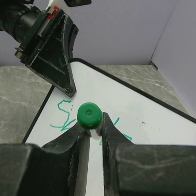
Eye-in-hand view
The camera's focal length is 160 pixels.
Which is closest to the camera between the spot at x=140, y=99 and the spot at x=100, y=17? Return JSON.
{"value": "spot at x=140, y=99"}
Which is closest to the camera between the spot at x=52, y=14 and the marker at pixel x=89, y=114? Return JSON.
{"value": "marker at pixel x=89, y=114"}
Which is closest to the camera between the spot at x=65, y=179 and the spot at x=106, y=55? Return JSON.
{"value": "spot at x=65, y=179"}
